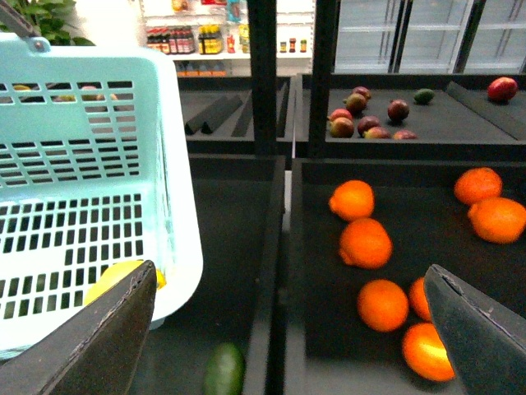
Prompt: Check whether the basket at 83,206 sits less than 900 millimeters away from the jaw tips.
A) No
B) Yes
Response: B) Yes

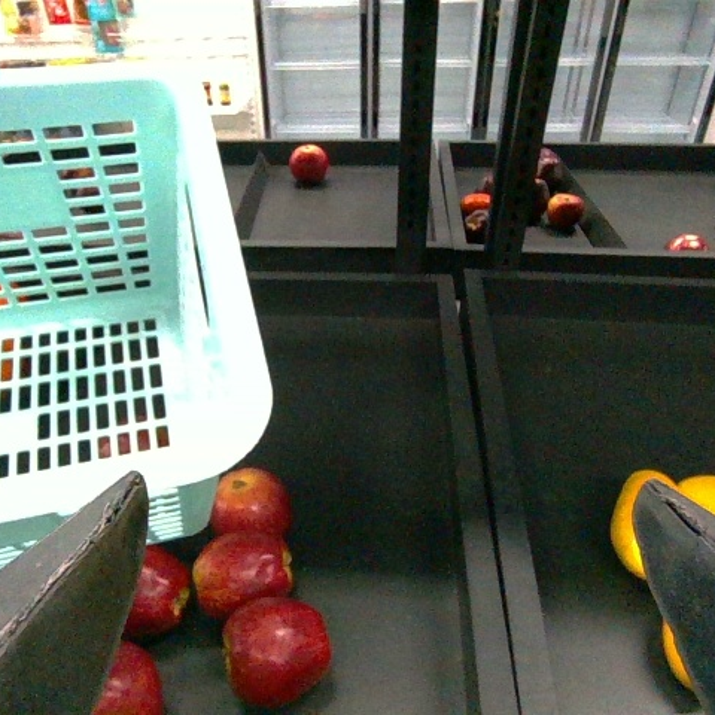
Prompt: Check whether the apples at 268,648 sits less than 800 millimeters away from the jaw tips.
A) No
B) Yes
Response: B) Yes

